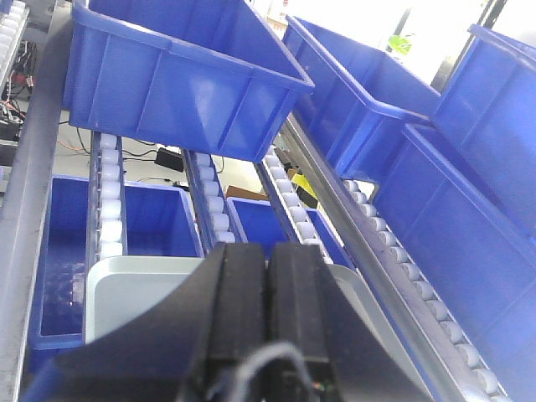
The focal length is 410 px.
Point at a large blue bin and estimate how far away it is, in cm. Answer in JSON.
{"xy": [475, 257], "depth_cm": 58.9}
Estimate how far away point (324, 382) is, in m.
0.067
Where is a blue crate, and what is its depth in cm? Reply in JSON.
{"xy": [190, 74], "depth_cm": 57.4}
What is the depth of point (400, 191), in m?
0.725
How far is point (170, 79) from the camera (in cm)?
57.1
